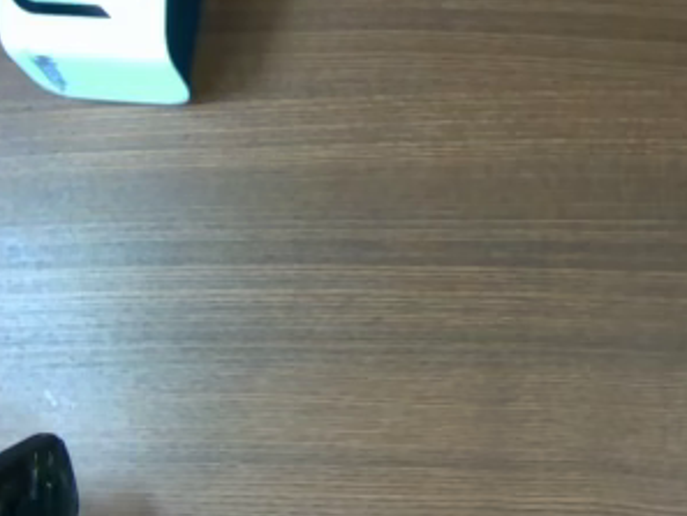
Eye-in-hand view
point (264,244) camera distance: 0.410 metres
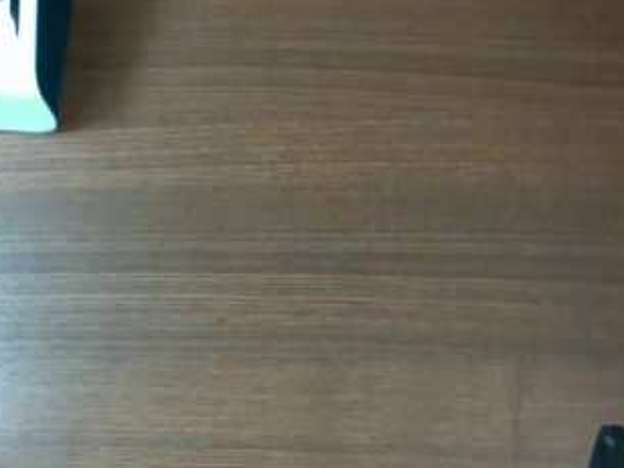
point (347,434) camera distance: 0.375 metres
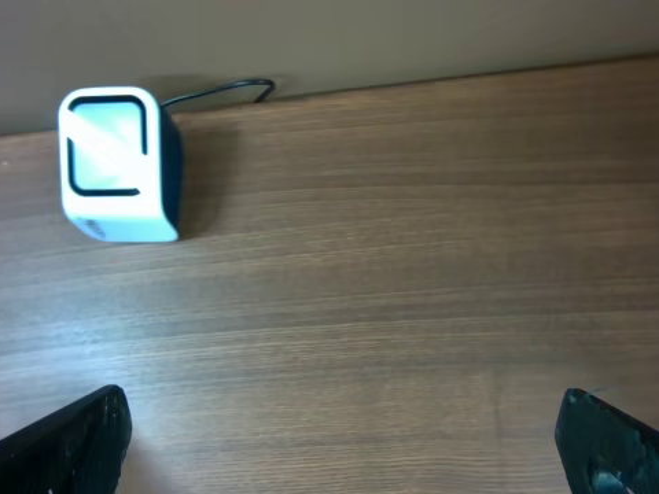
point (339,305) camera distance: 0.403 metres
